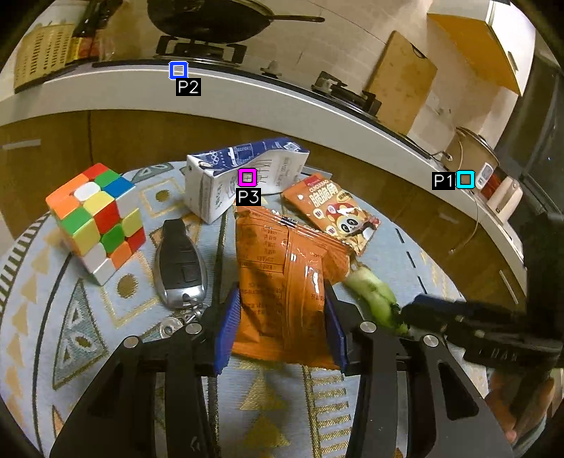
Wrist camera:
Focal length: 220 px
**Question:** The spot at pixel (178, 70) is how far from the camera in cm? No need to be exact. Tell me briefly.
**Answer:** Maybe 17 cm.

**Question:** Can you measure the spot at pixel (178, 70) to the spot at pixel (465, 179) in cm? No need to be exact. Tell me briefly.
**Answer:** ~102 cm

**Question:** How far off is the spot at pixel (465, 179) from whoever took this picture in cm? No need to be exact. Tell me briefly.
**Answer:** I'd estimate 66 cm.

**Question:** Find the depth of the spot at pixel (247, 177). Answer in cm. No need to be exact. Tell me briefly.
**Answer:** Roughly 21 cm.

